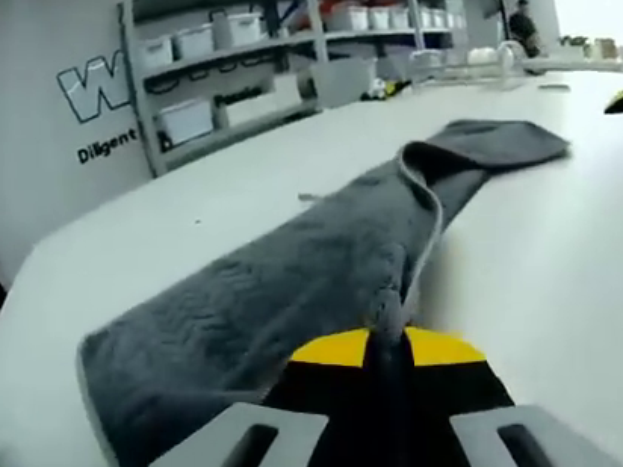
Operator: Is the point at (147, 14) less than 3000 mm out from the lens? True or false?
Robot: True.
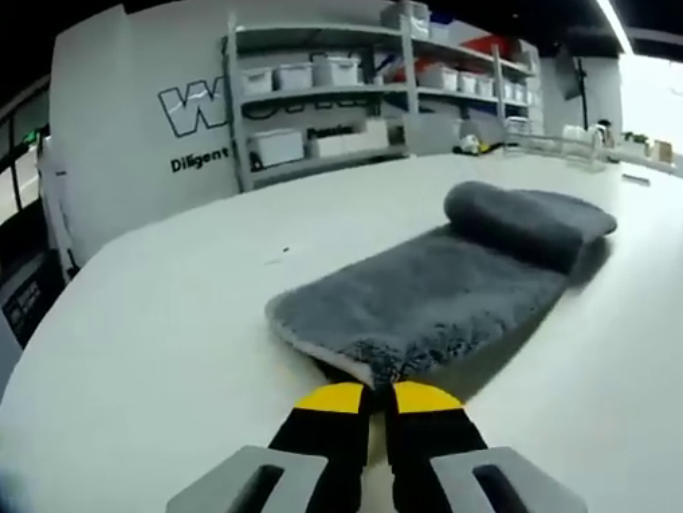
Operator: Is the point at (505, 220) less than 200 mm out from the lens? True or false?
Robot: False.
